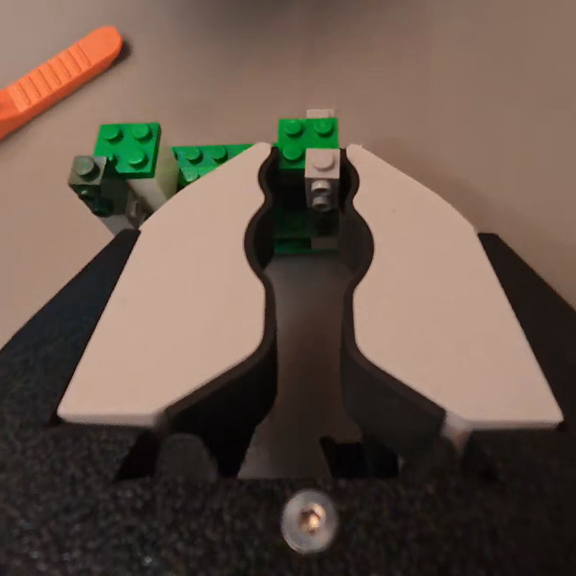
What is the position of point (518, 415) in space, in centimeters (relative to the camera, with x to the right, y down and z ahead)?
(3.0, 1.5, 6.7)

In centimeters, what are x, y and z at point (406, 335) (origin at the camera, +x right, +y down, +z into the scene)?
(1.8, 0.6, 7.7)

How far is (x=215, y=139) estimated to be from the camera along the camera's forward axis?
0.562 ft

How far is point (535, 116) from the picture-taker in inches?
6.09

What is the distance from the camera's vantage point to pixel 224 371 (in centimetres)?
7.3

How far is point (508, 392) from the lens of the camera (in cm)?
7.0

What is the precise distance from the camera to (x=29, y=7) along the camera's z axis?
0.195m

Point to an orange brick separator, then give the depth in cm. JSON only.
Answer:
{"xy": [33, 86], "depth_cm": 18.0}

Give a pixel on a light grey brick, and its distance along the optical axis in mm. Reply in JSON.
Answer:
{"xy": [321, 166], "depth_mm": 108}

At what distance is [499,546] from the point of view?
0.054 m

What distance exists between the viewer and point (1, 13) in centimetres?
19.7

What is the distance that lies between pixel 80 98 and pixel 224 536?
179 millimetres

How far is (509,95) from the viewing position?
15.7 cm
